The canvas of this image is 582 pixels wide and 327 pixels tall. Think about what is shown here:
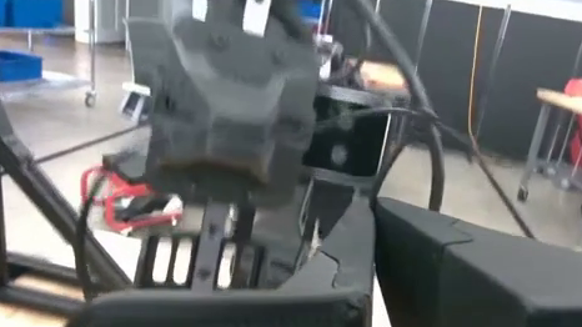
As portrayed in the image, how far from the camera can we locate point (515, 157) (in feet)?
13.072

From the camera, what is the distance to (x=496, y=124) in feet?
12.985

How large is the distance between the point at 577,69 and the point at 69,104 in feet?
16.645

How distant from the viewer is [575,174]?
139.05 inches

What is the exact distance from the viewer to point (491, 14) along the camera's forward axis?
3710 mm

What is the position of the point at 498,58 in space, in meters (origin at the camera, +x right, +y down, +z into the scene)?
(2.088, -1.057, 3.796)

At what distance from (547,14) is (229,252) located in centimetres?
455.1

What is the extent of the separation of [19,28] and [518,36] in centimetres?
451.6

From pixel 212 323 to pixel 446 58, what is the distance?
4.340 meters

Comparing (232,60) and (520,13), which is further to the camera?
(520,13)

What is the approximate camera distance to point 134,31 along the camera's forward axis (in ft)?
9.449

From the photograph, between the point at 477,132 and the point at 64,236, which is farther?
the point at 477,132

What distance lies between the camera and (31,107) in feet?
13.136

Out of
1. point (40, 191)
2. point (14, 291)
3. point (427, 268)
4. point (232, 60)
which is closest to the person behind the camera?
point (427, 268)

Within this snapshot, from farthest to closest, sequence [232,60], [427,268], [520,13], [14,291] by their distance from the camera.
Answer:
[520,13], [14,291], [232,60], [427,268]

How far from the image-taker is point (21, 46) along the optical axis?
4291mm

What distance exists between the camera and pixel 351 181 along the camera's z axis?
0.695 ft

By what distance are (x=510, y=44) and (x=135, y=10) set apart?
13.491 ft

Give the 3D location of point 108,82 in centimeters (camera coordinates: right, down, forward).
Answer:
(-219.6, -98.2, 507.9)

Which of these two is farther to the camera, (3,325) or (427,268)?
(3,325)

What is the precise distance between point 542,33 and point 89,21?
469.9cm

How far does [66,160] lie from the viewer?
9.919ft

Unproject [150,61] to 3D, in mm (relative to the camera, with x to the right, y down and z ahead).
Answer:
(-966, -710, 2879)
